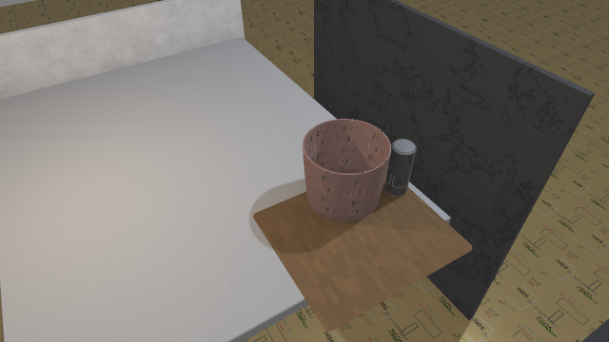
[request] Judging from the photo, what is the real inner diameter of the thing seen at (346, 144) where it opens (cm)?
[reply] 18.0 cm.
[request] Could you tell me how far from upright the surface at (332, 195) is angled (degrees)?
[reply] 3 degrees.
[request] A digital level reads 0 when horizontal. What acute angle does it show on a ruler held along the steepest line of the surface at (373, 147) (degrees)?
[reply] 87 degrees.
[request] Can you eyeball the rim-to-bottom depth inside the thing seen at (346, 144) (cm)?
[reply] 14.5 cm.
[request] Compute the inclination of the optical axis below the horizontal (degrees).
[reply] 43 degrees.
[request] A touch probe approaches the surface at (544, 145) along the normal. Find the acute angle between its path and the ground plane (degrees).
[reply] 0 degrees.
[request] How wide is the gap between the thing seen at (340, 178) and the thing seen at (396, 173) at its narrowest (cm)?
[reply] 0.9 cm.
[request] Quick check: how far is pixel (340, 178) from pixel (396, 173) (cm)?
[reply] 17.1 cm.
